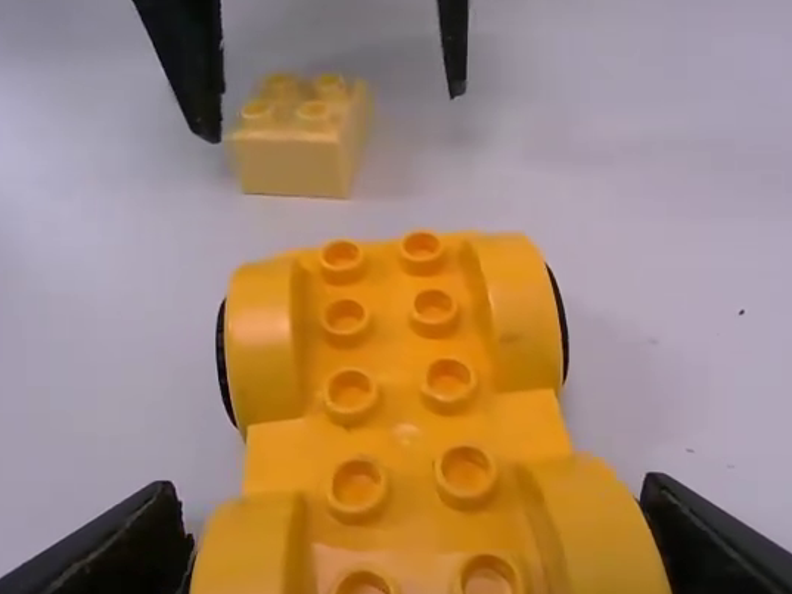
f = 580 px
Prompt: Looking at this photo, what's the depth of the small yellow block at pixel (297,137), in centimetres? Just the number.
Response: 15.4

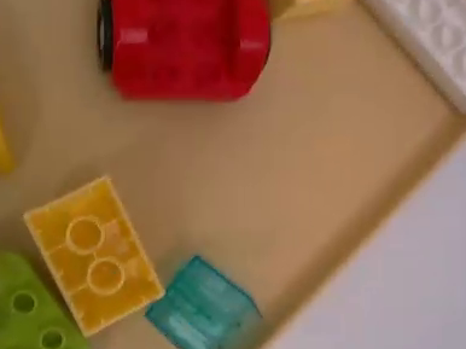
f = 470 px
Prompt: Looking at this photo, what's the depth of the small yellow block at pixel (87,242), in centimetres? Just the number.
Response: 16.6

